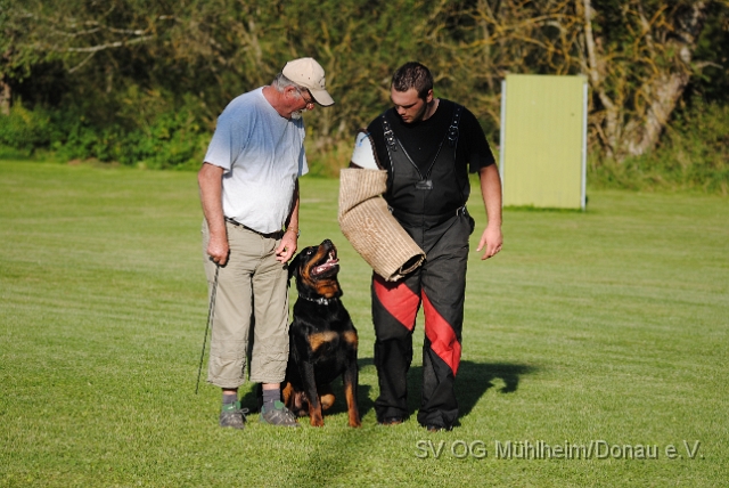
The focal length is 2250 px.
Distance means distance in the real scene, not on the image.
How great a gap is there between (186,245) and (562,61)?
28.6 m

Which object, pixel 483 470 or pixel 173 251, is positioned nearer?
pixel 483 470

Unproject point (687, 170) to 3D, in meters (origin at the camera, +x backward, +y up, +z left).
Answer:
(-52.03, 1.70, -7.48)

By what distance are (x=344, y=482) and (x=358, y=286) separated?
1497 cm

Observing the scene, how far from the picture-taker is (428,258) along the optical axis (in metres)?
12.3

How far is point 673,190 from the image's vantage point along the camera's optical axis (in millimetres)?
51594

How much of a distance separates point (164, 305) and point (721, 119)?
3526 centimetres

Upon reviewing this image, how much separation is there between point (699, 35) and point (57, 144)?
18969 millimetres

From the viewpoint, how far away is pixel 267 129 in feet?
38.9

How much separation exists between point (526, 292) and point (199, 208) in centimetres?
1742

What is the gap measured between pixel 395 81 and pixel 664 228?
27074mm

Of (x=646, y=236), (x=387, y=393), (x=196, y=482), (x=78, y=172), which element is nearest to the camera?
(x=196, y=482)

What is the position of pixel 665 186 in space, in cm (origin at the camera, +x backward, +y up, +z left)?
(-5200, 133, -697)

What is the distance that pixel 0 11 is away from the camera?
6291cm

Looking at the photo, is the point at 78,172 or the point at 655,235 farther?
the point at 78,172

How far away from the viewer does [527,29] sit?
58.7m

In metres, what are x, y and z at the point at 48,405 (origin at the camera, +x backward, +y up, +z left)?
(-12.73, -0.91, 1.79)

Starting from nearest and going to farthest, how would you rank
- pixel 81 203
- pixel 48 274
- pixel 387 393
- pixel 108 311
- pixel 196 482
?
pixel 196 482 < pixel 387 393 < pixel 108 311 < pixel 48 274 < pixel 81 203

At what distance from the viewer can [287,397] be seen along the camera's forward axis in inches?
509

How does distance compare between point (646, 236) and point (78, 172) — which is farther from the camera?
point (78, 172)

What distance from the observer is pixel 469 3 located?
61562 mm

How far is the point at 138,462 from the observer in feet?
34.7

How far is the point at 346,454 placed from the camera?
440 inches
